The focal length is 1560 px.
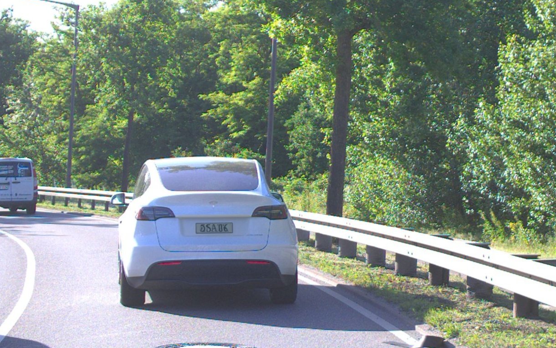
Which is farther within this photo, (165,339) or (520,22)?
(520,22)

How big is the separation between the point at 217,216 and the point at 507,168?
65.5ft

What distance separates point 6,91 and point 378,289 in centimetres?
5690

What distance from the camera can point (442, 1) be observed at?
26.6 m

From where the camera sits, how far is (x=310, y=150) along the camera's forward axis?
78608mm

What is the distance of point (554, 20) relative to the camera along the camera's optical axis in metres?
32.8

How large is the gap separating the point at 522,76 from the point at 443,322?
20836 mm

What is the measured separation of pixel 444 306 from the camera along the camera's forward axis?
1550 centimetres

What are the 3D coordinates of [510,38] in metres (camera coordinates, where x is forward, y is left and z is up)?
(38.91, -5.79, 3.36)

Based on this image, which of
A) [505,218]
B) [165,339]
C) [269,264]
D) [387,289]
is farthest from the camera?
[505,218]

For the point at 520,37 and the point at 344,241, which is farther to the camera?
the point at 520,37

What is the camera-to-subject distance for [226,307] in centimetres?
1689

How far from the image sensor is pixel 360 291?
61.4 feet

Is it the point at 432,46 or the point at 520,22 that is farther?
the point at 520,22

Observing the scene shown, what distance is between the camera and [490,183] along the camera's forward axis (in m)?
35.4

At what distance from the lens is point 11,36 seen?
235ft

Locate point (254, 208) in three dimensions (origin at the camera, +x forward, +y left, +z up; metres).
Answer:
(15.88, 0.24, -0.35)

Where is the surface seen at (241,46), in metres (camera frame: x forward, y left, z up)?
(78.46, 1.83, 6.32)

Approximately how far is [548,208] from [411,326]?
2035cm

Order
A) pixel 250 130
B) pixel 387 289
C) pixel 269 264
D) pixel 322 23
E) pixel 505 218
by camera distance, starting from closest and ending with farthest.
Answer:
pixel 269 264 < pixel 387 289 < pixel 322 23 < pixel 505 218 < pixel 250 130

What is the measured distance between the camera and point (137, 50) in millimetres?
49945

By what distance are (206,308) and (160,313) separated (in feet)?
1.95

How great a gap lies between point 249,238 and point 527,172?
1719 centimetres
